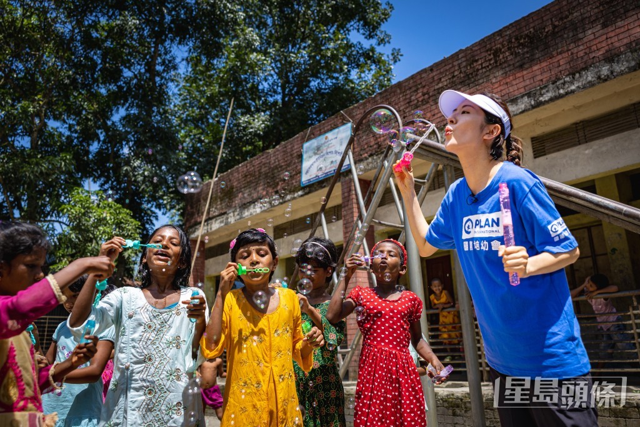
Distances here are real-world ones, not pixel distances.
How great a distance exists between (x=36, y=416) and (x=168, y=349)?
0.67 m

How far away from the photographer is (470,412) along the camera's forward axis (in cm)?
507

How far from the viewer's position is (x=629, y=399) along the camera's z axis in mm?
4066

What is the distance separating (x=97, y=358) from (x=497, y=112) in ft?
7.46

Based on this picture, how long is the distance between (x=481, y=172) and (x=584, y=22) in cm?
549

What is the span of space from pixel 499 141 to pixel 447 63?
6.23m

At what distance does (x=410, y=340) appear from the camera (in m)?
3.13

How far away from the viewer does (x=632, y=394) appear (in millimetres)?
4129

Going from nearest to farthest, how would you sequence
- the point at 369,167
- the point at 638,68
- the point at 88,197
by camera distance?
the point at 638,68, the point at 369,167, the point at 88,197

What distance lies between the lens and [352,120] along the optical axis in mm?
8742

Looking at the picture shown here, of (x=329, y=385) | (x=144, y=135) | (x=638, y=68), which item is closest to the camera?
(x=329, y=385)

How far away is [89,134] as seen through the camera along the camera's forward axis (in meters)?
13.0

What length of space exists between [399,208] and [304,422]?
2424 millimetres

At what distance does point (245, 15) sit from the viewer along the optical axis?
15.5 metres

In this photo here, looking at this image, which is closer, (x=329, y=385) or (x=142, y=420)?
(x=142, y=420)

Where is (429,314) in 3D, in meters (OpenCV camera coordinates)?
(2.09, 1.93, 8.93)

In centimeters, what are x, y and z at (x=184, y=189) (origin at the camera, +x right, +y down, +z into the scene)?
(-146, -26, 504)

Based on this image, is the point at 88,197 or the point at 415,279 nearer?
the point at 415,279

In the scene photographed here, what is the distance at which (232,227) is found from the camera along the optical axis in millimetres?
11578

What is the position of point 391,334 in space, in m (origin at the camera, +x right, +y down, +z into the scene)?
(0.46, 0.78, 3.01)

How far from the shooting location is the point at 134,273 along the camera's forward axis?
12766 millimetres

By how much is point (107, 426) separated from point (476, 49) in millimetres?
6994

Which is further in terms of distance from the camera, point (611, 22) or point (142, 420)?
point (611, 22)
